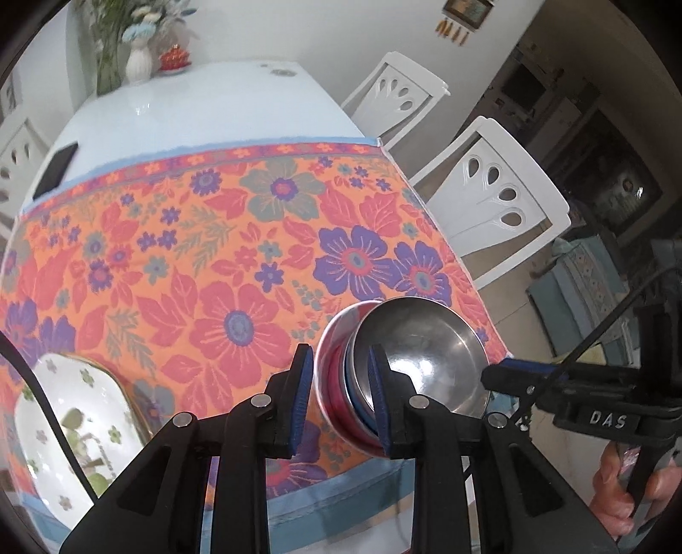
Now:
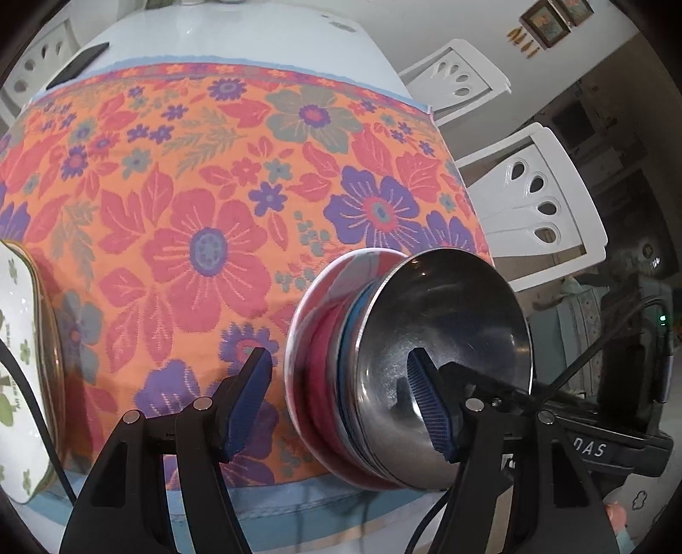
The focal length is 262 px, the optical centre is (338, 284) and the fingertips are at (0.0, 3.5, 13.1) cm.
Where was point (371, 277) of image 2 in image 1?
[356, 323]
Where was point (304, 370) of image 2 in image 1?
[327, 394]
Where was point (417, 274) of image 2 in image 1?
[384, 315]
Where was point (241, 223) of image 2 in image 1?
[256, 301]
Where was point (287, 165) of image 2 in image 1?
[276, 244]
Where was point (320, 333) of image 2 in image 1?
[331, 370]
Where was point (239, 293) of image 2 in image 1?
[270, 352]
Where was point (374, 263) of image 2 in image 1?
[355, 314]
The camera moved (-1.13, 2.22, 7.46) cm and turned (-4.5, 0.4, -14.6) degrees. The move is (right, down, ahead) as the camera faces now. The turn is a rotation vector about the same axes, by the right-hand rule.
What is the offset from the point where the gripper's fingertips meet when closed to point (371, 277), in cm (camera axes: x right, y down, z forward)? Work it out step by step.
Same point in image 1: (356, 323)
Lens distortion: small
With the camera's turn undone = (356, 323) rotated by (4.5, -0.4, 14.6) degrees = (346, 305)
Disparity in y = 305 - 277 = 28 px
Pixels from centre = 305 - 284 = 21 px
Depth = (focal length · move down - pixels from centre · move ahead) / disparity = (262 · 2.22 - 21 · 7.46) / 28 = (581.64 - 156.66) / 28 = 424.98 / 28 = 15.2 cm
Right of the camera = (x - centre x) · depth / focal length = (371 - 338) · 15.2 / 262 = 1.9 cm
Down from the camera = (y - centre y) · depth / focal length = (277 - 284) · 15.2 / 262 = -0.4 cm
From the fingertips = (right, down, depth) - fingertips = (1.9, -0.4, 15.2) - (0.0, 3.5, 13.1) = (1.9, -3.9, 2.1) cm
If I closed now, would that point be between the fingertips? no
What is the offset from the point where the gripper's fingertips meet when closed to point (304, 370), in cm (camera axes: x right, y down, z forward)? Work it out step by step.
Same point in image 1: (327, 394)
Lens distortion: small
With the camera's turn undone = (327, 394) rotated by (4.5, -0.4, 14.6) degrees = (301, 364)
Disparity in y = 364 - 370 = -6 px, too small to triangulate
Depth by eye ≈ 11.1 cm
Right of the camera ≈ -1.5 cm
Down from the camera ≈ 3.8 cm
From the fingertips = (right, down, depth) - fingertips = (-1.5, 3.8, 11.1) - (0.0, 3.5, 13.1) = (-1.5, 0.3, -2.0) cm
If I closed now, would that point be between the fingertips? yes
